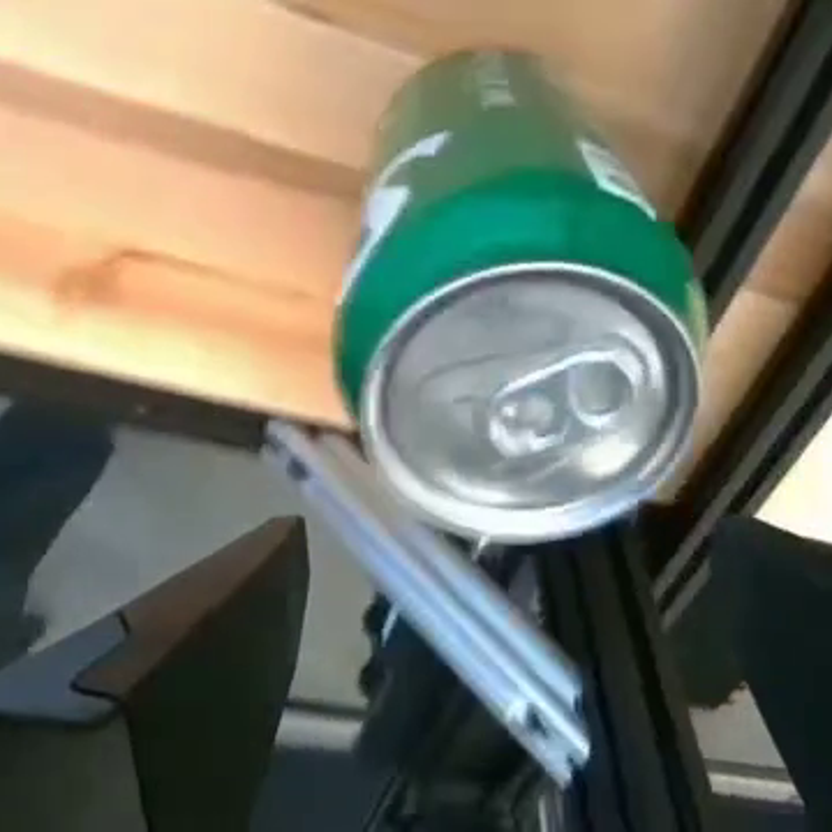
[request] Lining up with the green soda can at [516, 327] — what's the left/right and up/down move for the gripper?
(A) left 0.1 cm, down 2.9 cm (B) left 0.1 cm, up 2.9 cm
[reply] (B)
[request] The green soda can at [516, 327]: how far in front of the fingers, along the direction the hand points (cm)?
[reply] 1.3 cm
